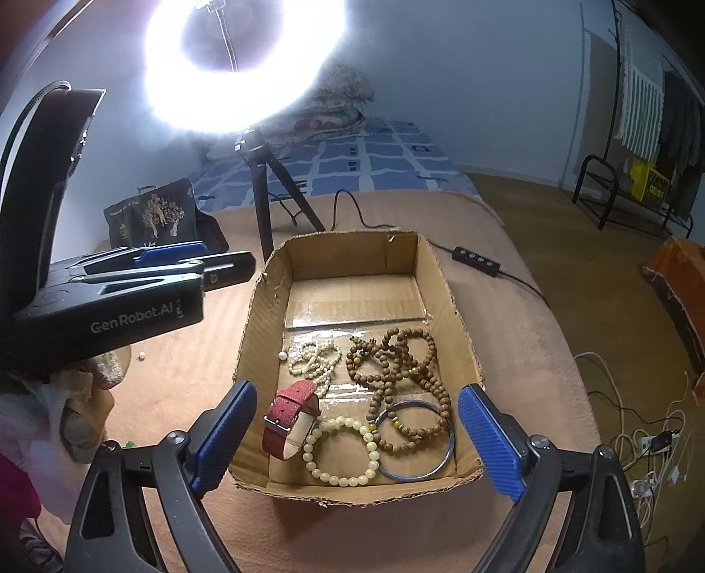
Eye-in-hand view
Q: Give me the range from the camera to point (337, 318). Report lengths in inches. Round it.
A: Close to 11 inches.
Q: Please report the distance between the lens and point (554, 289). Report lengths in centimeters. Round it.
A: The camera is 77 centimeters from point (554, 289).
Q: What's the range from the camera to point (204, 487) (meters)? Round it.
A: It's about 0.06 meters away.
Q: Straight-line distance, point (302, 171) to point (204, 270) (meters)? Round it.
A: 0.67 meters
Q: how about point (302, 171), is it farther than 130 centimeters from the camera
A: no
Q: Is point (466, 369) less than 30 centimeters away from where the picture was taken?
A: yes
